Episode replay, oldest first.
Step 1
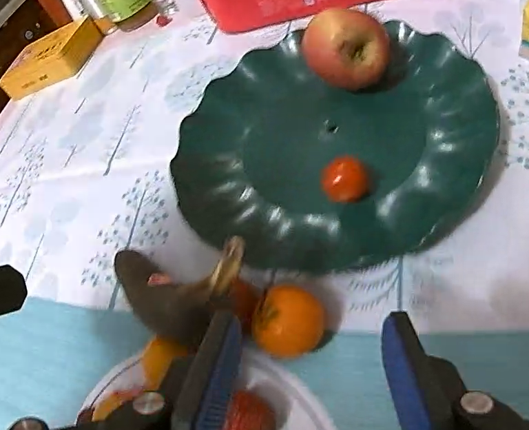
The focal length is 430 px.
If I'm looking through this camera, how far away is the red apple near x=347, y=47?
0.284 meters.
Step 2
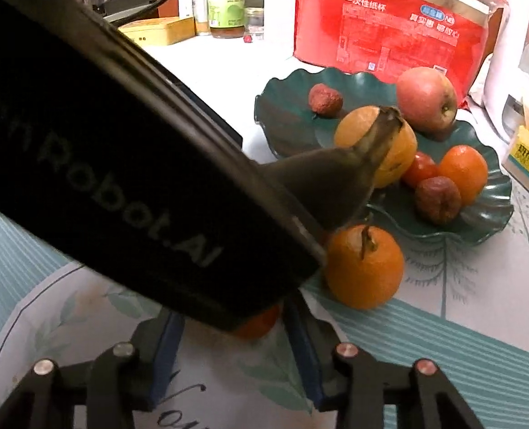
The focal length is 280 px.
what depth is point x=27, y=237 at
0.142 meters.
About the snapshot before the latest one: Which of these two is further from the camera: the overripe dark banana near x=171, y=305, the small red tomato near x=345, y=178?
The small red tomato.
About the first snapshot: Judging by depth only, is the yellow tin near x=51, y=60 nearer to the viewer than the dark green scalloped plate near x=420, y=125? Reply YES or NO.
NO.
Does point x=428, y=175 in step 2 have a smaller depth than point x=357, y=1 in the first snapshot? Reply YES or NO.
YES.
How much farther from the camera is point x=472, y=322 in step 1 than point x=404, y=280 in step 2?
0.063 meters.
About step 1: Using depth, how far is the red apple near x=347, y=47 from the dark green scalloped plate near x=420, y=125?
0.078 meters.
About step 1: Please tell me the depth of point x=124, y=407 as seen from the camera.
0.078 meters.
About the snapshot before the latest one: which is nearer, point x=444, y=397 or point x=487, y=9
Point x=444, y=397.
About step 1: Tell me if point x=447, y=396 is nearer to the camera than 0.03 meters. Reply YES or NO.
NO.
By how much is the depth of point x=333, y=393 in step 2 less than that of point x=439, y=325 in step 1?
0.148 meters.
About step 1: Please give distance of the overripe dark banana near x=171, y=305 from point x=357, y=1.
0.364 meters.
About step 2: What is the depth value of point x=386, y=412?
0.095 meters.
